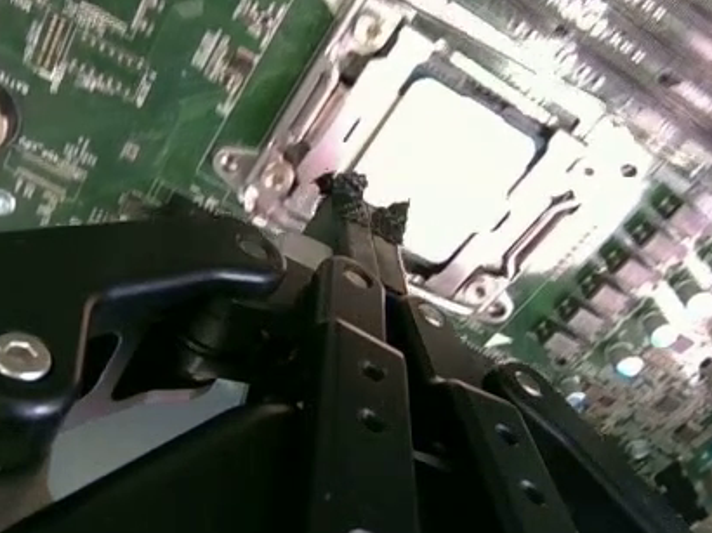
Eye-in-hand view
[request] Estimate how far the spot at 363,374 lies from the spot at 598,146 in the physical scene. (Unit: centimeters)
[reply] 12.5 centimeters
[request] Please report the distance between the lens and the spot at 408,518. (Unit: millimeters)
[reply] 70 millimeters
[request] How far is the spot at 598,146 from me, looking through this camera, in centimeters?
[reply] 18.9 centimeters
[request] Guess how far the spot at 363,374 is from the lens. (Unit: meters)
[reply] 0.092 meters
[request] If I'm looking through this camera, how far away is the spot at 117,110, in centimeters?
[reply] 18.1 centimeters
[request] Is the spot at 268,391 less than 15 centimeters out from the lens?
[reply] yep
